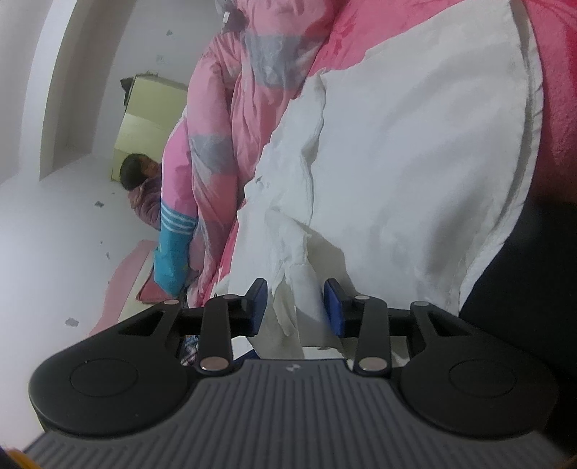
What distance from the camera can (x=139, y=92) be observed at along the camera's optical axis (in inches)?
75.09

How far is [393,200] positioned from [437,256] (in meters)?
0.042

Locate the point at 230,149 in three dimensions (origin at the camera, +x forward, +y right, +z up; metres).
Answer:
(0.802, -0.191, 0.226)

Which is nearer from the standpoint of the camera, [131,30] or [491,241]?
[491,241]

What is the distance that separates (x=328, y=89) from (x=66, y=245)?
6.574ft

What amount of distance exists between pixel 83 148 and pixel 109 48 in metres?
1.192

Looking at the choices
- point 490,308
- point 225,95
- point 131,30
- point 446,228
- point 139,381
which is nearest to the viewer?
point 139,381

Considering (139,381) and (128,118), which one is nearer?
(139,381)

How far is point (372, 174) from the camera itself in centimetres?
16.6

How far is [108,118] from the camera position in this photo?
7.399 feet

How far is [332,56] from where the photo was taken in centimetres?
43.3

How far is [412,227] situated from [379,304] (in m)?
0.044

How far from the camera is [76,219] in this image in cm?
164.0

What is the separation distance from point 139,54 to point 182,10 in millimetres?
624

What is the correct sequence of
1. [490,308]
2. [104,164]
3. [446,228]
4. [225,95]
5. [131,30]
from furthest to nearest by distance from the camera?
1. [104,164]
2. [131,30]
3. [225,95]
4. [446,228]
5. [490,308]

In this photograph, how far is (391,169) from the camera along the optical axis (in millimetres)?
146

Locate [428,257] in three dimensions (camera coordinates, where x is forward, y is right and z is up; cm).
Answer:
(10.4, 5.8, -1.5)

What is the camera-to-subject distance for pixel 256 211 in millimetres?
556

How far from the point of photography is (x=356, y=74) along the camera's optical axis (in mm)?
238

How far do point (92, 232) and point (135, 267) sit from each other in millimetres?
550

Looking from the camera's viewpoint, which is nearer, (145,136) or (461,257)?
(461,257)

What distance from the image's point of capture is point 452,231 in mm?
97

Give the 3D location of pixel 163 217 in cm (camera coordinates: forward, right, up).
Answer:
(90.3, -46.9, 1.7)
